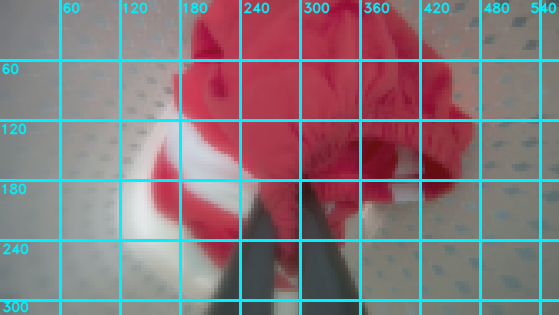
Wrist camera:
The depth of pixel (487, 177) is 11.6 centimetres.
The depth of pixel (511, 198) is 10.2 centimetres.
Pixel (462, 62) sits 13.5 centimetres from the camera.
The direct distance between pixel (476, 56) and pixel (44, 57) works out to 22.6 centimetres.
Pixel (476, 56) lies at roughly 12.7 centimetres from the camera.
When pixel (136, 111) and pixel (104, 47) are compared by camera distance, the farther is pixel (136, 111).
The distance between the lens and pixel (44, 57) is 8.3 centimetres.
